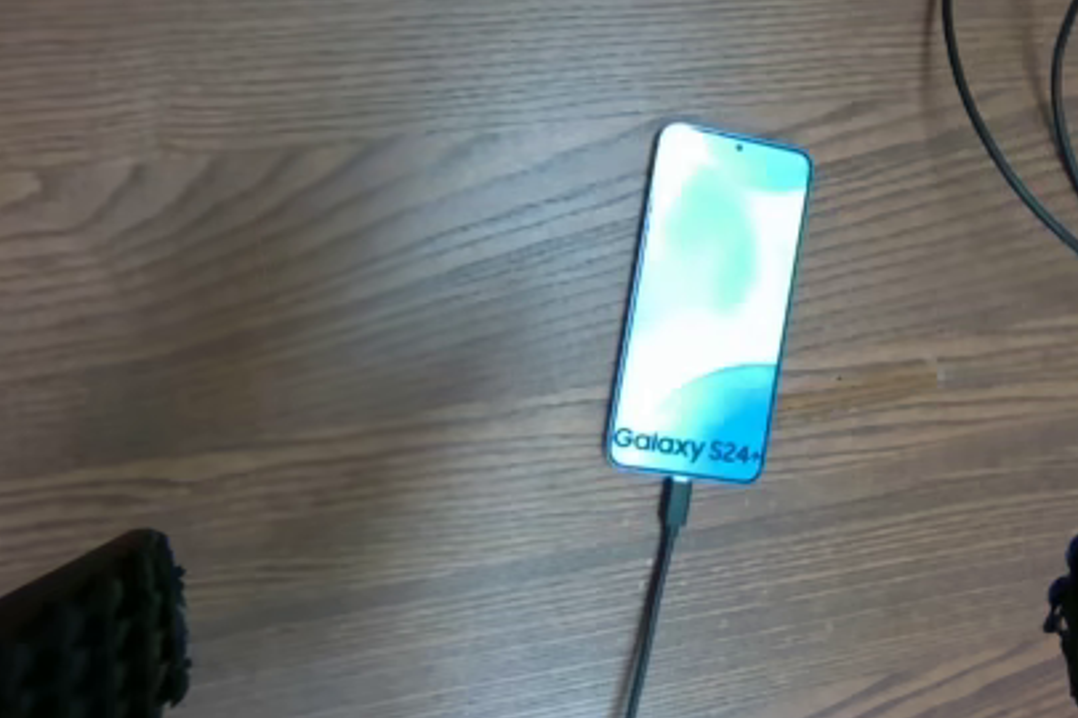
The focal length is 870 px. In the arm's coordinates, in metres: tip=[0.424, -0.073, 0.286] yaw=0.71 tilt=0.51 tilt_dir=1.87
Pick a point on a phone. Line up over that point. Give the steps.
Phone: pixel (730, 179)
Spot straight below the gripper: (449, 356)
Gap right in the picture ≈ 0.126 m
Gap up in the picture ≈ 0.082 m
Picture right, in the arm's axes = (cos(yaw), sin(yaw)) = (cos(0.71), sin(0.71)) = (0.758, 0.652)
Picture up, in the arm's axes = (-sin(yaw), cos(yaw)) = (-0.652, 0.758)
Move = gap right × picture right + gap up × picture up = 0.126 × (0.758, 0.652) + 0.082 × (-0.652, 0.758) = (0.042, 0.144) m
Target = tip + move = (0.424, -0.073) + (0.042, 0.144) = (0.466, 0.071) m
Distance to move = √(0.042² + 0.144²) = 0.150 m
Lined up before moving (within 0.02 m)? 0.150 ≥ 0.02, so no
